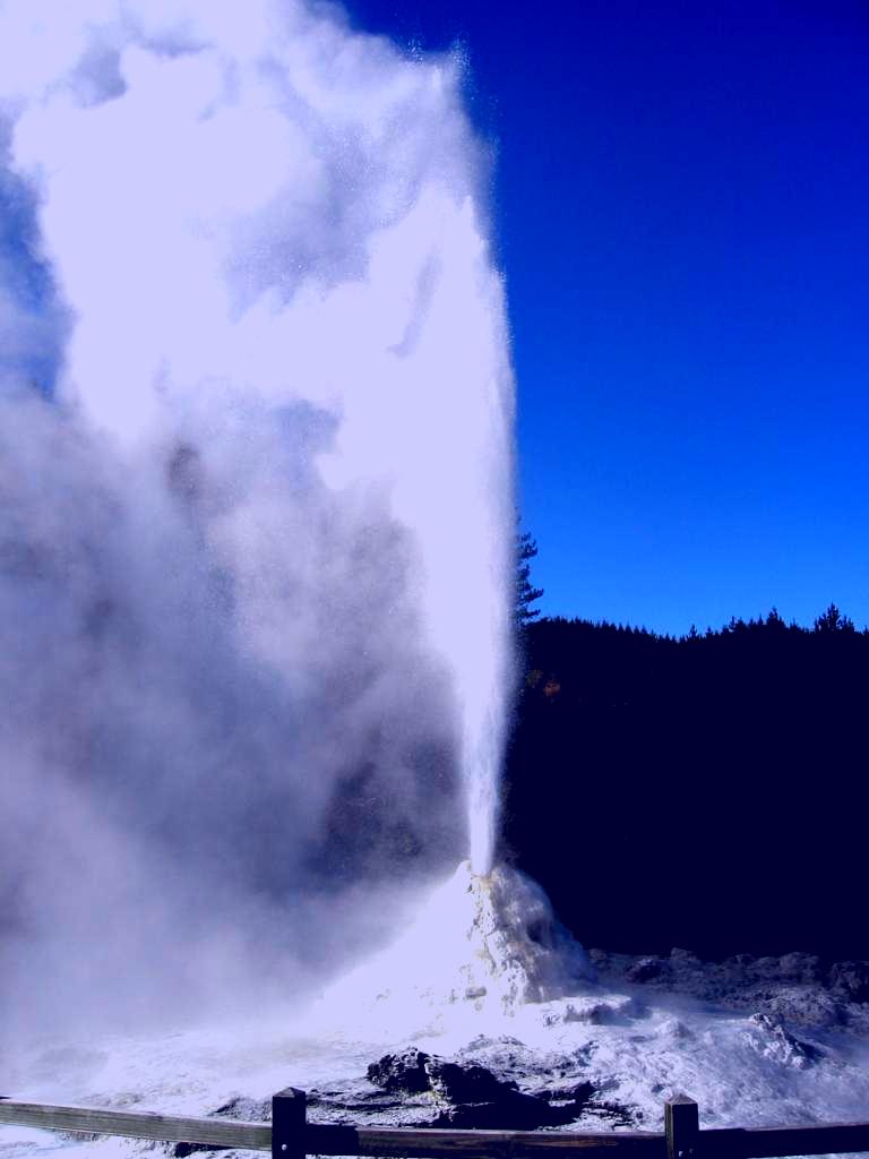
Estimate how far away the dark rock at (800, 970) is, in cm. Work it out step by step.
Edges: (778, 968), (822, 968)
Actual span ≈ 33.7 cm
Span in pixels = 822 - 778 = 44 px
Focal length ≈ 990 px
Depth = focal length × actual span / span in pixels = 990 × 33.7 / 44 = 758.2 cm
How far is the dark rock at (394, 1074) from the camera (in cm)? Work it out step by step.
Edges: (365, 1075), (429, 1075)
Actual span ≈ 31.9 cm
Span in pixels = 429 - 365 = 64 px
Depth = focal length × actual span / span in pixels = 990 × 31.9 / 64 = 493.5 cm
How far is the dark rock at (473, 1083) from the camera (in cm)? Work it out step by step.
Edges: (426, 1075), (510, 1088)
Actual span ≈ 40.2 cm
Span in pixels = √((510 - 426)² + (1088 - 1075)²) = 85 px
Depth = focal length × actual span / span in pixels = 990 × 40.2 / 85 = 468.2 cm
